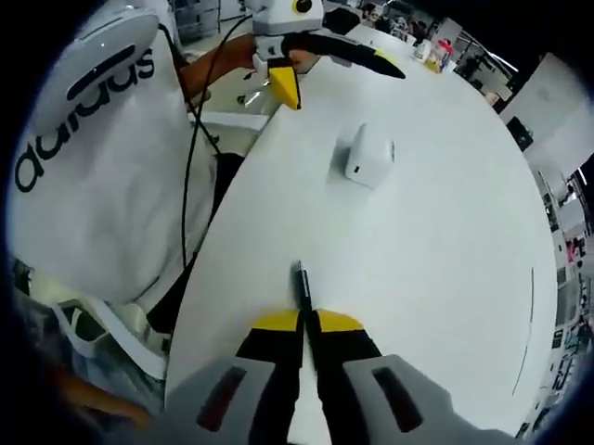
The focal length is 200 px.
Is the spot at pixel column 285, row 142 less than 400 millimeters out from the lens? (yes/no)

Yes.

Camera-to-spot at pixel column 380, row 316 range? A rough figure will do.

136 millimeters.

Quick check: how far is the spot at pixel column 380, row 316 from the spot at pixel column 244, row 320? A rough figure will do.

102 millimeters.

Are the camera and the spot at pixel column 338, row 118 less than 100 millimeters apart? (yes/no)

No.

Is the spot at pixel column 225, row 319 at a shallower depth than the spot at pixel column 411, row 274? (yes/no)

Yes.

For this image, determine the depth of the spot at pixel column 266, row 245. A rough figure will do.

142 millimeters.

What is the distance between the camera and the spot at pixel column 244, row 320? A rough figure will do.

119 millimeters.

